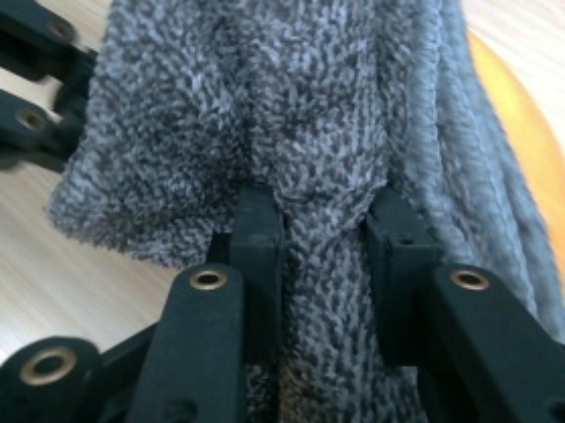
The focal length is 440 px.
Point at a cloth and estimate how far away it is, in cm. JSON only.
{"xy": [272, 69], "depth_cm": 9.0}
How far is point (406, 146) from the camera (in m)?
0.100
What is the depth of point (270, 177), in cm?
9.6
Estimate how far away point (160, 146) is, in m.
0.093
